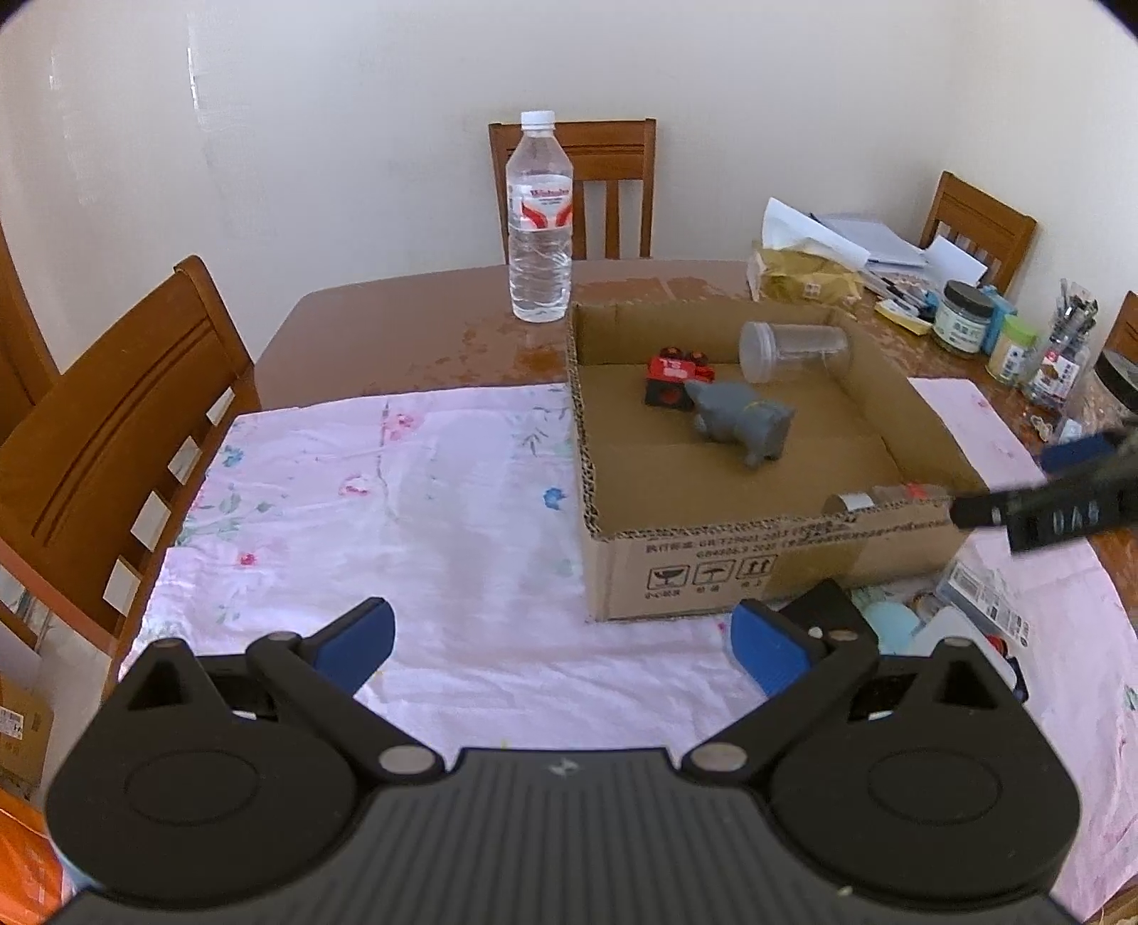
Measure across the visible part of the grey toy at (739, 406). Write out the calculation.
Real span ≈ 4.4 cm
Opposite edges: (721, 442), (750, 386)
Apparent span = sqrt((750 - 721)^2 + (442 - 386)^2) = 63 px
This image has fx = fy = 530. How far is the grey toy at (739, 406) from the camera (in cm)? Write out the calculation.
Distance = focal length * real span / apparent span = 530 * 4.4 / 63 = 37.0 cm
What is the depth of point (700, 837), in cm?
4.5
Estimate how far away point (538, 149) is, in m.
0.425
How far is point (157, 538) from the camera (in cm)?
34.2
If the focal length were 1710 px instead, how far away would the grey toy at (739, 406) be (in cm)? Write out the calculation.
Distance = focal length * real span / apparent span = 1710 * 4.4 / 63 = 119.4 cm
